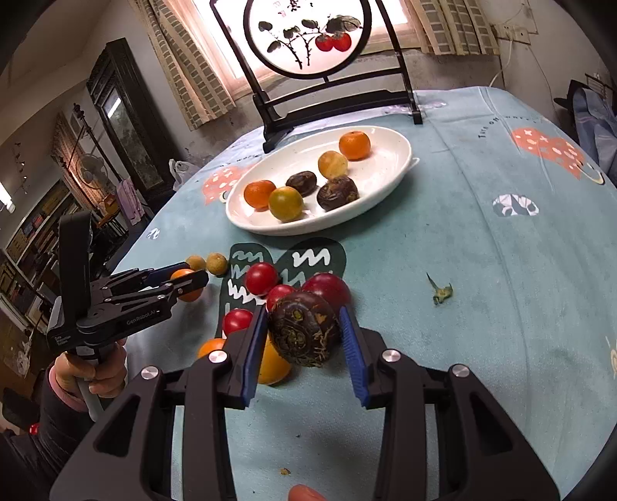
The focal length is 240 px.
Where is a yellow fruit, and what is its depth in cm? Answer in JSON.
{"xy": [332, 166], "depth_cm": 27.9}
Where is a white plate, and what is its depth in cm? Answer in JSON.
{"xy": [378, 174], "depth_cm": 27.0}
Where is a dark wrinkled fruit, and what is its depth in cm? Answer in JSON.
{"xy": [303, 324], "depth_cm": 10.7}
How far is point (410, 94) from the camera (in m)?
0.357
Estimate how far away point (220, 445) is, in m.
0.039
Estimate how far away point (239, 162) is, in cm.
52.9
